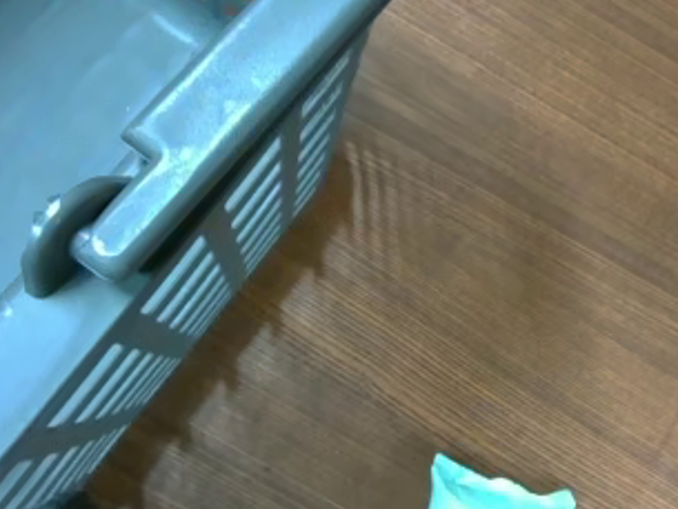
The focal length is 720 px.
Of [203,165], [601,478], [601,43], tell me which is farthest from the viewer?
[601,43]

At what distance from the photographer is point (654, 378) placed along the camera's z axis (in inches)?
15.25

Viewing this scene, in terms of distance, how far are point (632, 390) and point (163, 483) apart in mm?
254

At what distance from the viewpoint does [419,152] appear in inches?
16.50

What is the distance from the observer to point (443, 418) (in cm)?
38.4

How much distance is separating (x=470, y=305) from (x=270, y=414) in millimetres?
122

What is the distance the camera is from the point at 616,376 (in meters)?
0.388

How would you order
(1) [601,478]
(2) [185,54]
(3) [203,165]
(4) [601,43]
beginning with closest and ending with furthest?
(3) [203,165]
(1) [601,478]
(2) [185,54]
(4) [601,43]

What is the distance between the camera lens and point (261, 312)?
39.8cm

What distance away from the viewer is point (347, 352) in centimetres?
39.3

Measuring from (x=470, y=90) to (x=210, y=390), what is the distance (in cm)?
22.5

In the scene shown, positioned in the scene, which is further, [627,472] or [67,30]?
[67,30]

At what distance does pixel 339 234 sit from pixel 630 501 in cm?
21.9

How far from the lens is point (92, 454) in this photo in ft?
1.013

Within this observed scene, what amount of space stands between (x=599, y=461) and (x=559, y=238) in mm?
128

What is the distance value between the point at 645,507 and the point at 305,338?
0.685 feet

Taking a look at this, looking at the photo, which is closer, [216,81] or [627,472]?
[216,81]

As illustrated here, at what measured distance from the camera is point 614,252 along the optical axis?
15.93 inches

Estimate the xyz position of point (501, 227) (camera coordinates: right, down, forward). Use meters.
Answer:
(0.094, -0.015, 0.409)

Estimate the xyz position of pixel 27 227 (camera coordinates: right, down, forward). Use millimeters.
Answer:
(-149, -13, 385)

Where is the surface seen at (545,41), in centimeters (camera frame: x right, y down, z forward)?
(12.8, -13.3, 43.6)

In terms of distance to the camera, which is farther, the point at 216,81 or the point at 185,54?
the point at 185,54

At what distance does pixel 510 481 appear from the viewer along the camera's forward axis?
1.232 feet
